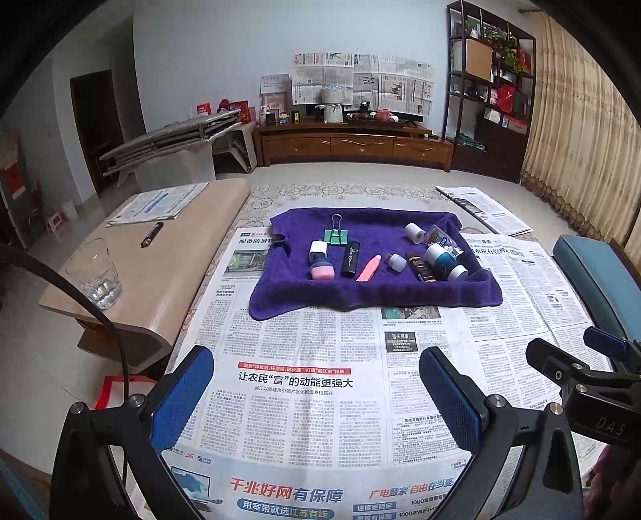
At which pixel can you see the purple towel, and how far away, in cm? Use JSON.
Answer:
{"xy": [361, 288], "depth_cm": 32.0}

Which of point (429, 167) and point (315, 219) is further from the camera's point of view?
point (429, 167)

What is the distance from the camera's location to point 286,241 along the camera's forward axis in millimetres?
386

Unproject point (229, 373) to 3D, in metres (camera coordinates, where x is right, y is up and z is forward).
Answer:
(-0.105, -0.114, 0.269)

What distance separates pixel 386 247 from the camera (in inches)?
16.88

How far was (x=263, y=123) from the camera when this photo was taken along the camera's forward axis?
1.895 meters

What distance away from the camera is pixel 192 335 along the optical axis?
307mm

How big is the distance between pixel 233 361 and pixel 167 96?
3029mm

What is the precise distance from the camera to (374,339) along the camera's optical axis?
0.981 feet

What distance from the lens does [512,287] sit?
0.349 m

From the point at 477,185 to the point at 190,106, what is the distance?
300.3cm

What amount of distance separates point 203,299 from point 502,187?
274.7cm

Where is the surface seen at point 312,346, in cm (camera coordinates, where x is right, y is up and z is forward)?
(-0.5, -8.3, 29.6)

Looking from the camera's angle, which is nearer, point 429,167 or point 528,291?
point 528,291

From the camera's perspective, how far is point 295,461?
19.6 cm

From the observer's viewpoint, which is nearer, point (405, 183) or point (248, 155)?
point (405, 183)

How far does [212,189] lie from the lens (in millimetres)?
568

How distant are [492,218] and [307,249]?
50.7cm
